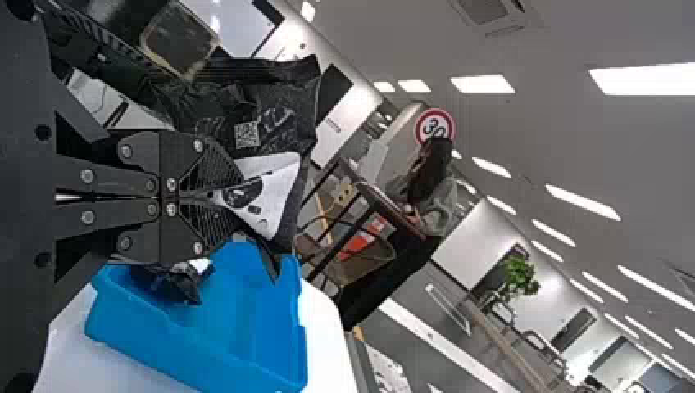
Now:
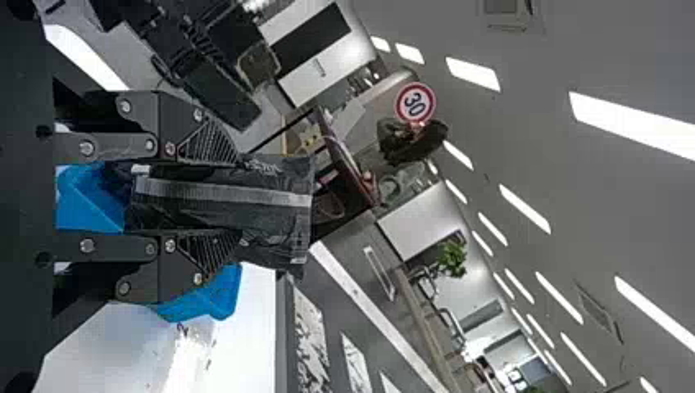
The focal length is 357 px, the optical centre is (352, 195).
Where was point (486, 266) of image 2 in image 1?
[559, 274]
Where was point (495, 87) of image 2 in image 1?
[509, 90]
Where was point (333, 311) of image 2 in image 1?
[413, 363]
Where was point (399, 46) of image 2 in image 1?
[402, 83]
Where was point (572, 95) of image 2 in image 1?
[594, 73]
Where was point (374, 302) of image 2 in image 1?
[452, 341]
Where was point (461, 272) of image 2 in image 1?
[534, 287]
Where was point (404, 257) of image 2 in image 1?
[468, 287]
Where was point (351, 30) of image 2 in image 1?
[353, 83]
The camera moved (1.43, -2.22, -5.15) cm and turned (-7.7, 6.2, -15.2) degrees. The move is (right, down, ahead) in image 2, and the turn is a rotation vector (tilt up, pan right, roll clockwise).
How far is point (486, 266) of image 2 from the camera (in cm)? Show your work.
In image 1: (559, 274)
Lens distortion: small
Without the rotation = (559, 274) rotated by (7.7, -6.2, 15.2) degrees = (487, 265)
Disparity in x = 487 − 486 = 1 px, too small to triangulate
Estimated depth ≈ 749.7 cm
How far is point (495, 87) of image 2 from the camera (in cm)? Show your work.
In image 1: (509, 90)
Lens distortion: small
Without the rotation = (509, 90) rotated by (7.7, -6.2, 15.2) degrees = (498, 83)
Disparity in y = 83 − 87 = -4 px, too small to triangulate
Estimated depth ≈ 379.0 cm
